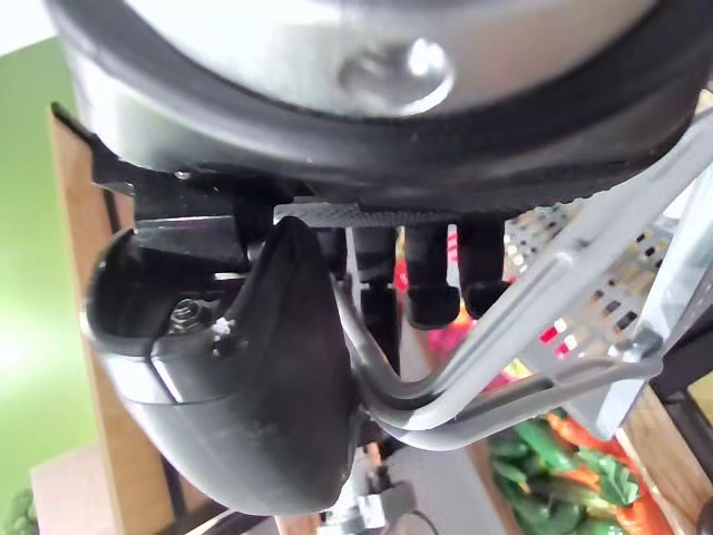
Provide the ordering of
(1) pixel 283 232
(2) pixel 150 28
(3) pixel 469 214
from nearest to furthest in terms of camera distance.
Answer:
(2) pixel 150 28
(1) pixel 283 232
(3) pixel 469 214

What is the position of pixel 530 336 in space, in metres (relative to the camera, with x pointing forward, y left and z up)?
(0.078, -0.039, -0.015)

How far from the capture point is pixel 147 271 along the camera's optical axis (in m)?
0.056

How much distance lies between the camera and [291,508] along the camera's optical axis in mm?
72

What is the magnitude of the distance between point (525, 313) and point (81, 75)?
0.287 ft

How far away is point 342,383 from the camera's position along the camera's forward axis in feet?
0.265

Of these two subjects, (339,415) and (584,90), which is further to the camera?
(339,415)

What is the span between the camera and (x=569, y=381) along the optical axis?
0.372ft

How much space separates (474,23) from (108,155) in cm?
6.0

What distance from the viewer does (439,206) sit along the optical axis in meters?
0.063

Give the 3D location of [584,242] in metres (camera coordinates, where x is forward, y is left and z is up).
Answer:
(0.075, -0.049, 0.007)

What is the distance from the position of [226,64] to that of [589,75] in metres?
0.045

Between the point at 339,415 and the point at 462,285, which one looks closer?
the point at 339,415

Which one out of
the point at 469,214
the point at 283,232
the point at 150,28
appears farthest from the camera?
the point at 469,214

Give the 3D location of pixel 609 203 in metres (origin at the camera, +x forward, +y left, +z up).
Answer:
(0.075, -0.055, 0.015)

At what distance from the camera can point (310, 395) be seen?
0.216 ft

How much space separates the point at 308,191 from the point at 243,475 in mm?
52

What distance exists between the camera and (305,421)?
66mm

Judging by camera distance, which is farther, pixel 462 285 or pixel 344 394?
pixel 462 285

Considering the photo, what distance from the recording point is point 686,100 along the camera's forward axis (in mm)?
45

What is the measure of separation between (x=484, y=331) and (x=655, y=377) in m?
0.421

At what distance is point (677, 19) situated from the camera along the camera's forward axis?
3.9 cm

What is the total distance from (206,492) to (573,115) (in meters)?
0.086
